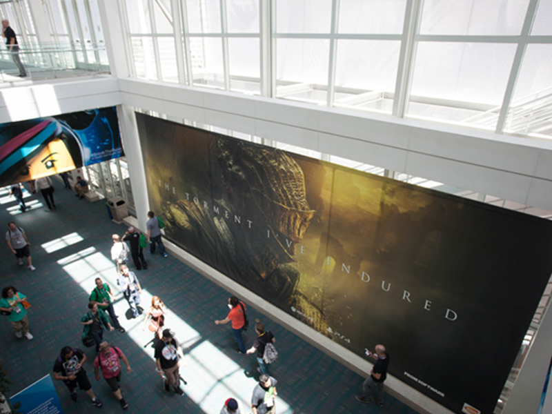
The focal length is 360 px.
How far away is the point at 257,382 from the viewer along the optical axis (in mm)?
7285

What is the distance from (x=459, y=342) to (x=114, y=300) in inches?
317

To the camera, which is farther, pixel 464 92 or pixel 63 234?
pixel 63 234

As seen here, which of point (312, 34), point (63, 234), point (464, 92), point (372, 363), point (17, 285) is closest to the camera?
point (464, 92)

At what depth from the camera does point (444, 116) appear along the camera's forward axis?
16.7 ft

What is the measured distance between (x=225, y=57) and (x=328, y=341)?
6.57 metres

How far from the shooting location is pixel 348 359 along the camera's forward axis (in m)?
7.53

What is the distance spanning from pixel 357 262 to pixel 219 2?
19.4 ft

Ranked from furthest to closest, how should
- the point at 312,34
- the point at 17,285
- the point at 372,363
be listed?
the point at 17,285 → the point at 372,363 → the point at 312,34

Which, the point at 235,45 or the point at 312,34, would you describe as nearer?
the point at 312,34

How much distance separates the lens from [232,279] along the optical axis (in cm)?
977

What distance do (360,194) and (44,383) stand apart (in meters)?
5.71

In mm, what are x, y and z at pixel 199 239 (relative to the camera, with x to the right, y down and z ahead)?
(-2177, 936, 10312)

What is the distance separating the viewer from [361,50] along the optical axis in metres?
5.72

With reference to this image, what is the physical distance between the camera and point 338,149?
236 inches

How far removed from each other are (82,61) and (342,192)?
30.3ft

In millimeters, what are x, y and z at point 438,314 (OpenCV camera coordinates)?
(2642, 1744, 5871)

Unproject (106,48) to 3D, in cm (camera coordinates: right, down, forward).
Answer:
(-469, -439, 1001)

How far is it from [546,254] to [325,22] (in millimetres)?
4726

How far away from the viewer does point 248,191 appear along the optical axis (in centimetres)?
812

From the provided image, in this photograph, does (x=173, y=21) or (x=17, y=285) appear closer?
(x=173, y=21)

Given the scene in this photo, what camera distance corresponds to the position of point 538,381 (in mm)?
5168

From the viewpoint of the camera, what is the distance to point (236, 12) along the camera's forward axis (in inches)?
281
